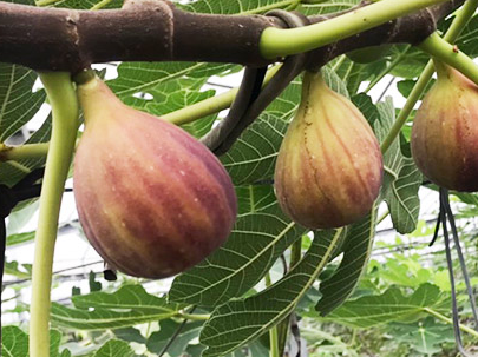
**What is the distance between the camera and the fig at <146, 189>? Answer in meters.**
0.430 meters

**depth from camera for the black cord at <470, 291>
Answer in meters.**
0.701 meters

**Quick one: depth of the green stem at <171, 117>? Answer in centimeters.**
54.2 centimeters

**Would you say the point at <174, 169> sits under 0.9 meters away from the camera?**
yes

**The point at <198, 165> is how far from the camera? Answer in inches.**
17.3 inches

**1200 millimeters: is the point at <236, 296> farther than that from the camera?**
no

